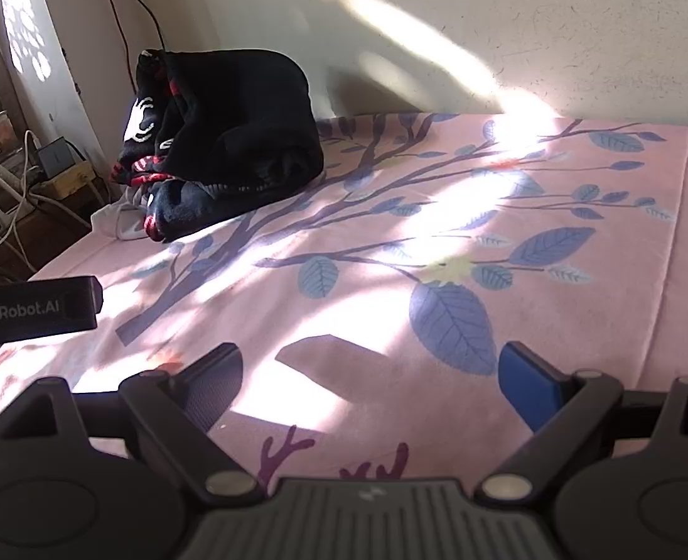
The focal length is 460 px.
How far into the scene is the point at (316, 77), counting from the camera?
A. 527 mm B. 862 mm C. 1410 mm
A. 527 mm
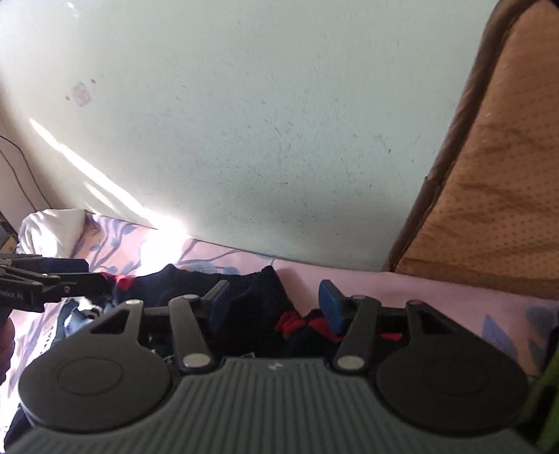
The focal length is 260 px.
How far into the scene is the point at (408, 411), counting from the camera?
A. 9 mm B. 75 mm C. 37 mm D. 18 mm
C. 37 mm
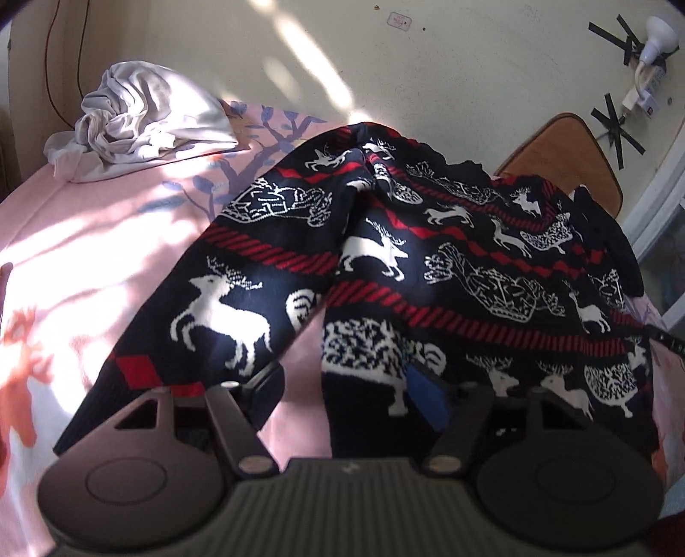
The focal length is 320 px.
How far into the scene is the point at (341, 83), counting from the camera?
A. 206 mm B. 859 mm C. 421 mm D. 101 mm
C. 421 mm
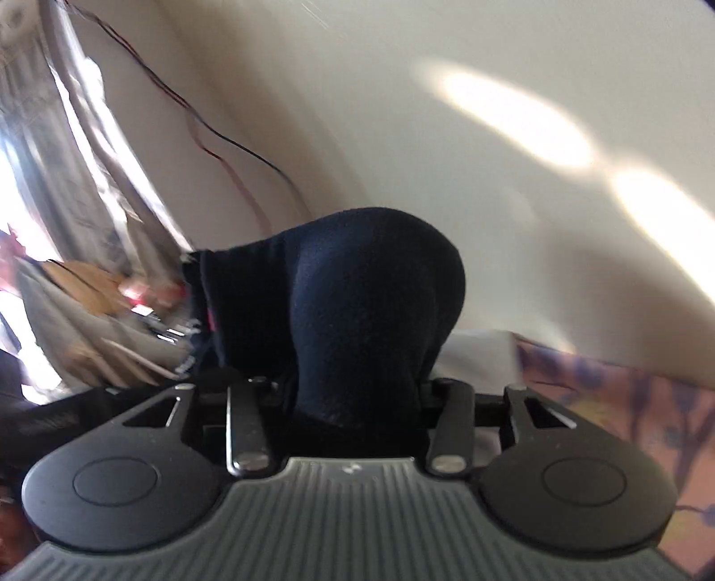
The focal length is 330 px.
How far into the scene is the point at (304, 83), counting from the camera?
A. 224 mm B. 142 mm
A. 224 mm
